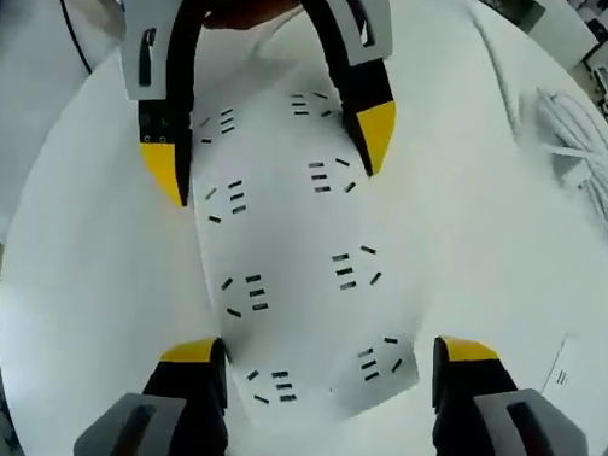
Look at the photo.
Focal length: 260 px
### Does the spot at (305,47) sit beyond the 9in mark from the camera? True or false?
False.

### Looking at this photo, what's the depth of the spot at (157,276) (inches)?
5.4in.

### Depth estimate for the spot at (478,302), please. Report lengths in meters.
0.132m.

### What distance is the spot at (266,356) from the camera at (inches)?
3.9in.

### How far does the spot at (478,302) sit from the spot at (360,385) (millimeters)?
97mm.

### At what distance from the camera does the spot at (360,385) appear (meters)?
0.097m.

